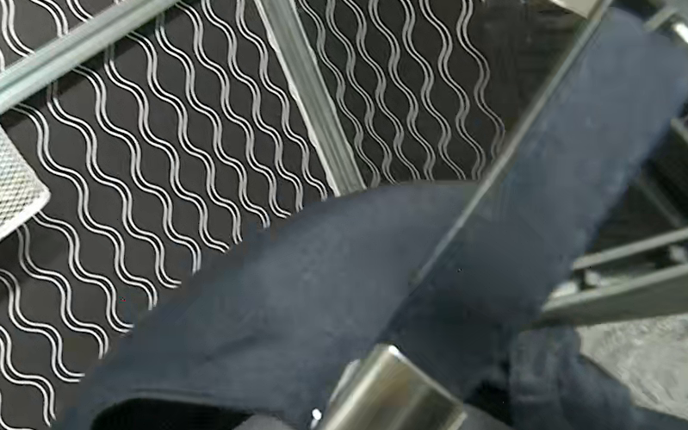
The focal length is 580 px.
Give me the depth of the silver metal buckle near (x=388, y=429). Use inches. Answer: 3.9 inches.
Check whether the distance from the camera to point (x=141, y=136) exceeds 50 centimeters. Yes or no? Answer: Yes.
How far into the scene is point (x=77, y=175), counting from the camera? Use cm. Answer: 65.8 centimeters.
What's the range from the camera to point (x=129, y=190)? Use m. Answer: 0.708 meters.
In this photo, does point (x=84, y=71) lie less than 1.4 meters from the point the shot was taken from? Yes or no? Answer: Yes.
